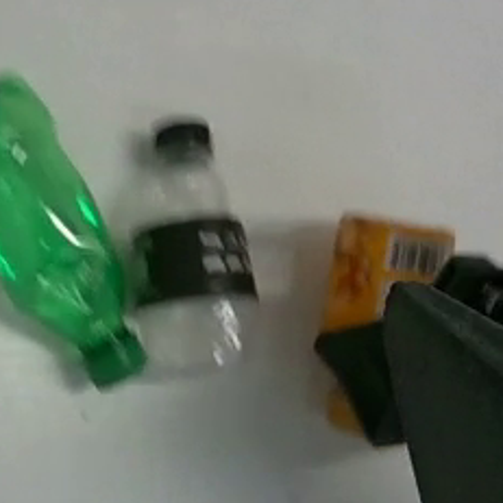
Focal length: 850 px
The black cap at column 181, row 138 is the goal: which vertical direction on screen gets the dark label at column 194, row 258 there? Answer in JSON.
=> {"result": "up"}
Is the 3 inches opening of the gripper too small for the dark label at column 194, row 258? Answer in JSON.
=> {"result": false}
